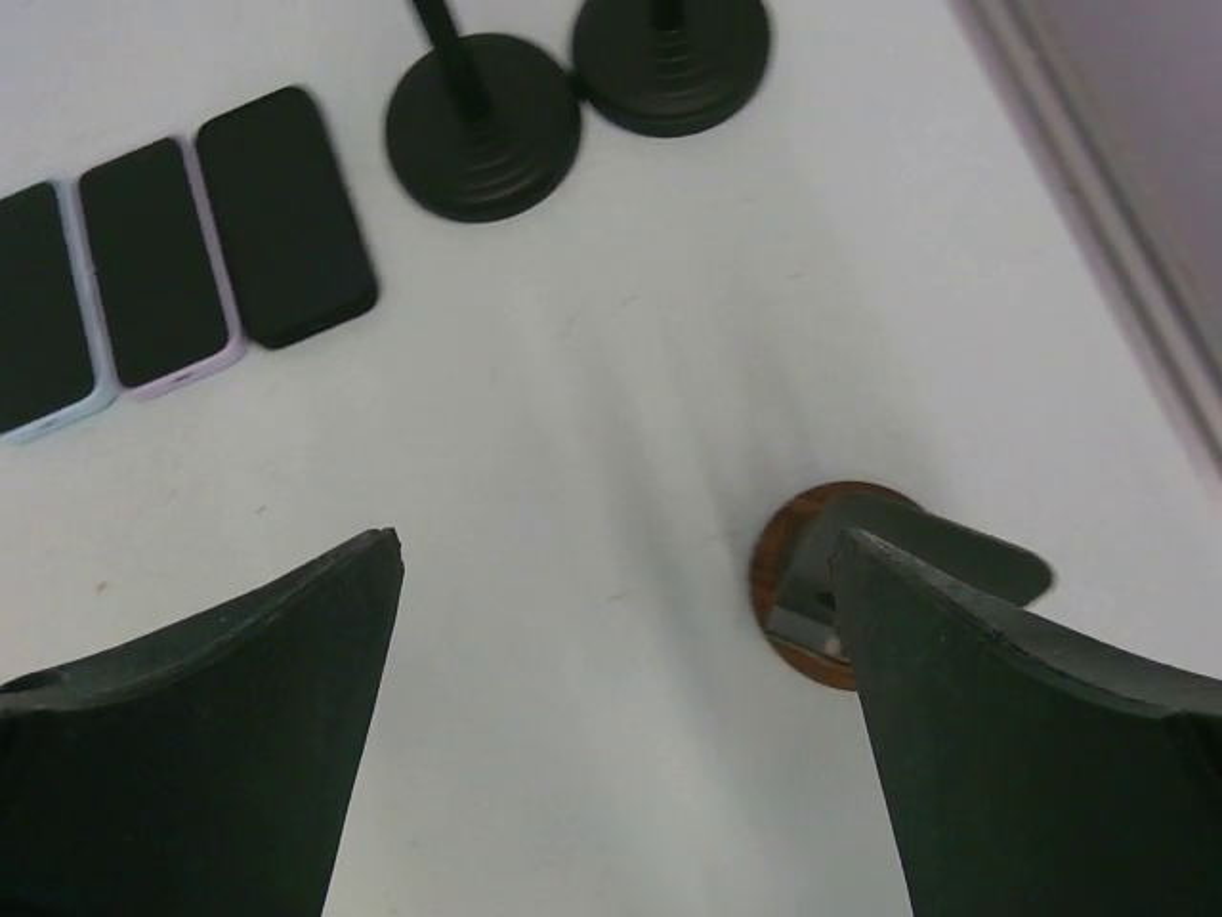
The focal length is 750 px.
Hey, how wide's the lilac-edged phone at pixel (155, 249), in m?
0.068m
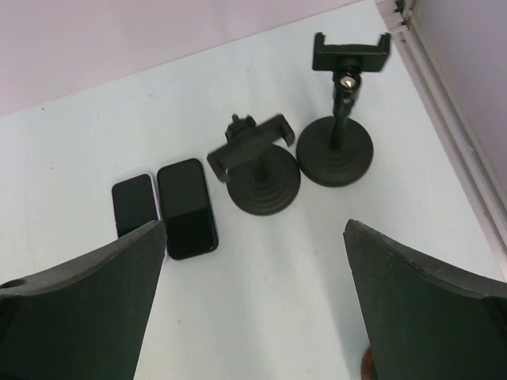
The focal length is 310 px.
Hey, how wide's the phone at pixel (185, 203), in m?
0.078m
